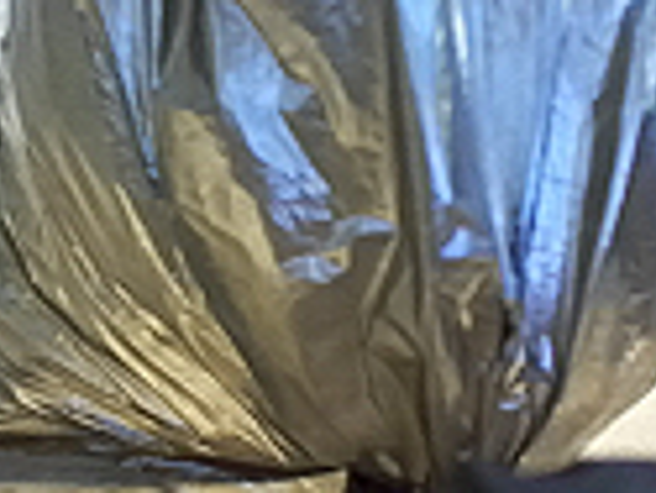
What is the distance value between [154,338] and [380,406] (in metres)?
0.065

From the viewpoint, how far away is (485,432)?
0.407 ft

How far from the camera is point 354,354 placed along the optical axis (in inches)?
4.80

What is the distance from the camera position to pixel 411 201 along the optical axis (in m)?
0.116

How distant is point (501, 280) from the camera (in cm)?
11.6

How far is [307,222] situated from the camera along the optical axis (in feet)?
0.395

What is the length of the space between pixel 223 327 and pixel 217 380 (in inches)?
0.62

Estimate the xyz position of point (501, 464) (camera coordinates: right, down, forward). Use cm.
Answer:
(4.5, 5.7, 12.6)

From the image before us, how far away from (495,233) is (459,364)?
0.034m

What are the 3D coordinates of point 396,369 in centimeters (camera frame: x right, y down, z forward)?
(1.7, 3.1, 12.1)

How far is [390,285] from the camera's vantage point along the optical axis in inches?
4.69

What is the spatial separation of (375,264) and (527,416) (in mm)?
58

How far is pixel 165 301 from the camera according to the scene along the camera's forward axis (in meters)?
0.129

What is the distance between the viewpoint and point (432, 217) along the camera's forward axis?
4.52 inches

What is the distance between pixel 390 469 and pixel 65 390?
4.09 inches

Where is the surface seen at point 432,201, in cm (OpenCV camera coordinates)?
(2.5, -1.1, 11.4)

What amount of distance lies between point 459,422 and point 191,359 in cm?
7.3

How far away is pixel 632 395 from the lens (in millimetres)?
154
